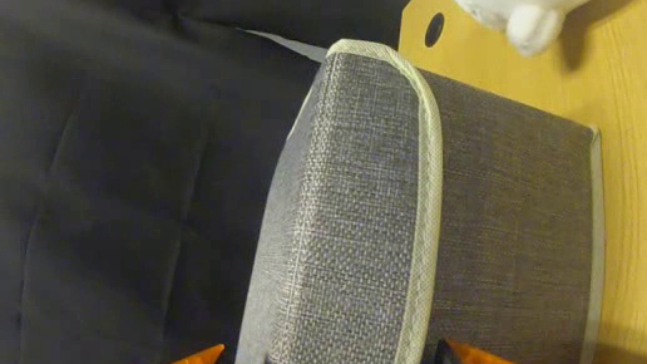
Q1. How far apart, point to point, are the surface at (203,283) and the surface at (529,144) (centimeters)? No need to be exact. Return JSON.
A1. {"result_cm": 86}

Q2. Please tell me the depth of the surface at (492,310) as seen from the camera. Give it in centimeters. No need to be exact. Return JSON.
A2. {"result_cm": 16}

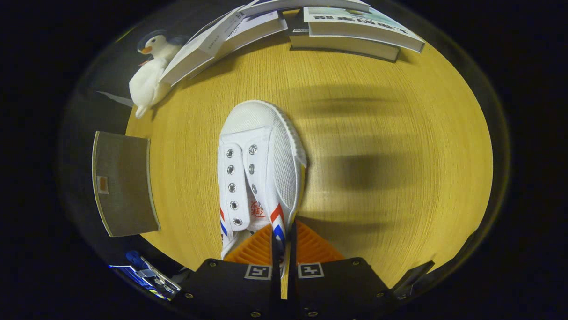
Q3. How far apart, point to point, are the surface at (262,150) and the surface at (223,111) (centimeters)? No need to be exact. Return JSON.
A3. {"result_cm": 13}

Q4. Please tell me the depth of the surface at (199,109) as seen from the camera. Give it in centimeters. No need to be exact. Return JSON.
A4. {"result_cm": 23}

